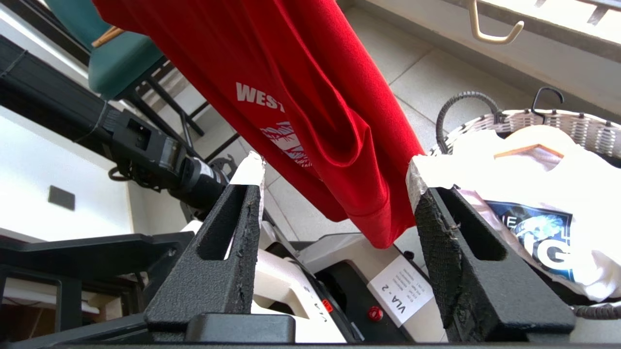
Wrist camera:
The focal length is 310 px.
the surface at (57, 234) depth ... 45.1in.
the surface at (519, 66) depth ... 37.1in.
the surface at (522, 67) depth ... 36.7in.
the surface at (543, 69) depth ... 34.2in.
the surface at (513, 212) depth ... 20.3in.
the surface at (490, 193) depth ... 21.8in.
measured distance the surface at (57, 234) to the surface at (519, 66) ... 65.7in.
depth to the surface at (60, 49) ... 57.7in.
